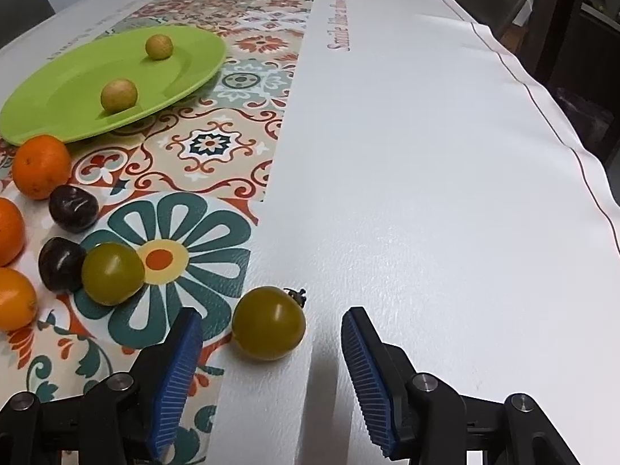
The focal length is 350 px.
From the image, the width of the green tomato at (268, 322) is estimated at 3 centimetres.
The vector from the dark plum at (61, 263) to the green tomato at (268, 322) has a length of 10 centimetres.
